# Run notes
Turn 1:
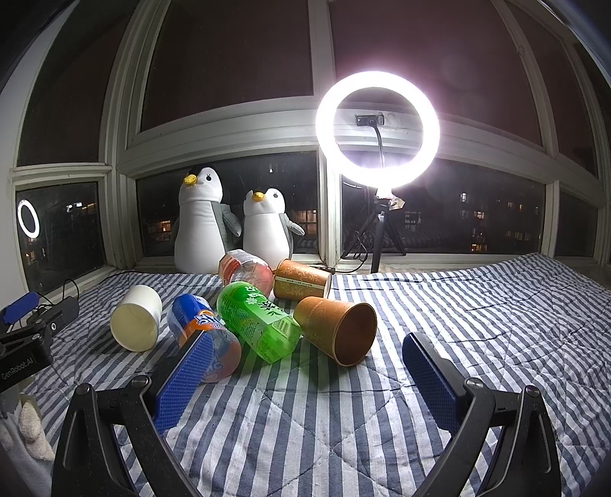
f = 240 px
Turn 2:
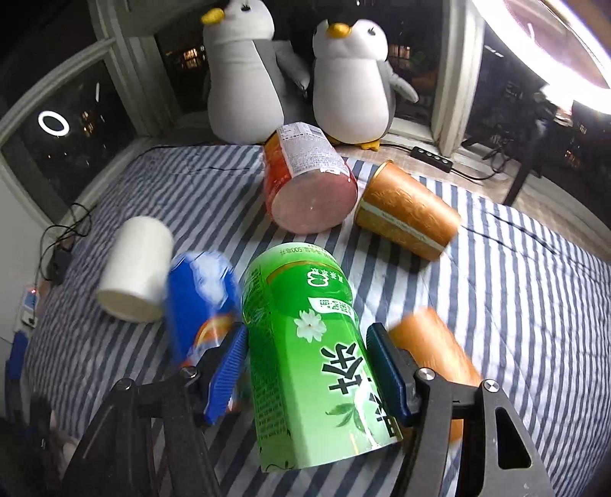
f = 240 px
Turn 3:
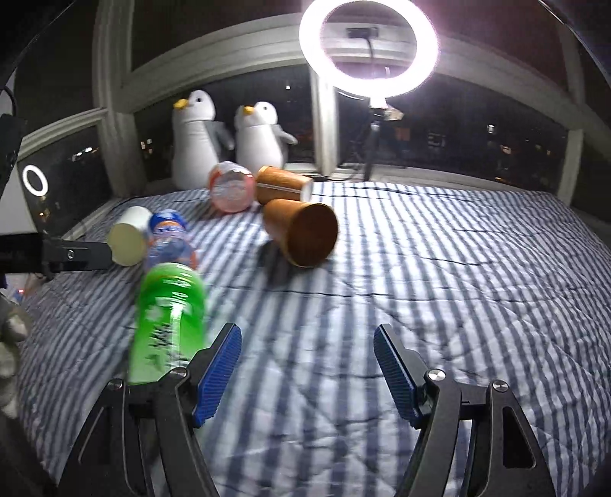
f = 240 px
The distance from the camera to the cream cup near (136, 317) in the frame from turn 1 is 24.5 centimetres.
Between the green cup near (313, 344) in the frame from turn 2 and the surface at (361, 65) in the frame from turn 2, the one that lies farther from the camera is the surface at (361, 65) in the frame from turn 2.
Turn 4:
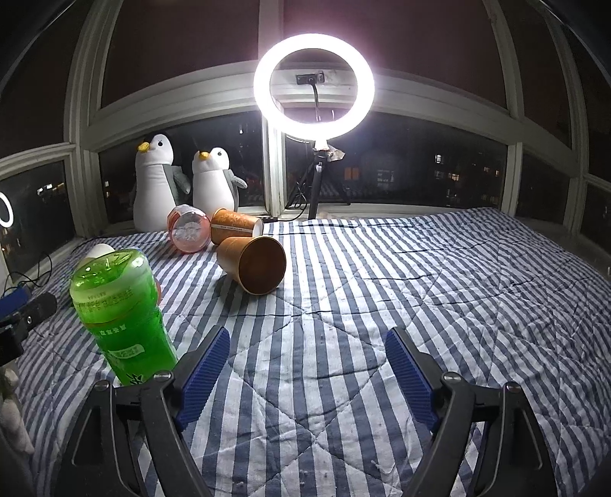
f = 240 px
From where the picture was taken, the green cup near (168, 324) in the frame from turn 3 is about 13.7 centimetres away.
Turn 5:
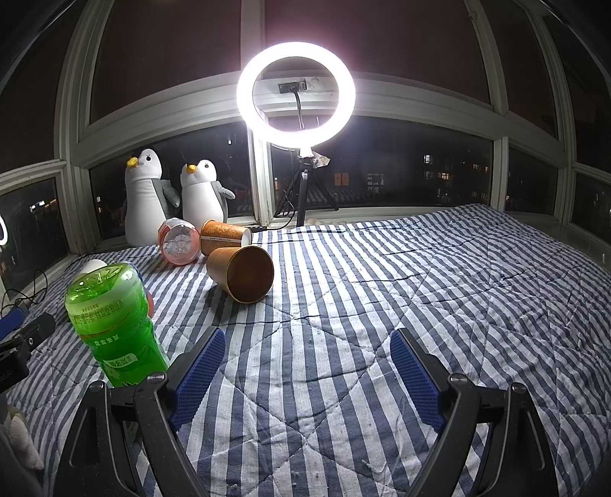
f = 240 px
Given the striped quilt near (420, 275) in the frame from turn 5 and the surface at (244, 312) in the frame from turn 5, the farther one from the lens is the striped quilt near (420, 275) in the frame from turn 5.
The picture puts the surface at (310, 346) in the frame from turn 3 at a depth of 18.4 centimetres.
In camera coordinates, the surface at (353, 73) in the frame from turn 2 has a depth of 22.4 centimetres.
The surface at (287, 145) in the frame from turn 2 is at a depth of 19.5 centimetres.
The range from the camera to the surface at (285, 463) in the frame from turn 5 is 11.4 centimetres.
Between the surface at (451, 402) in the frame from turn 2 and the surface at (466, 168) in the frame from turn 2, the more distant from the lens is the surface at (466, 168) in the frame from turn 2.
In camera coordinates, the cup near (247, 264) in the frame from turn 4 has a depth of 31.4 centimetres.
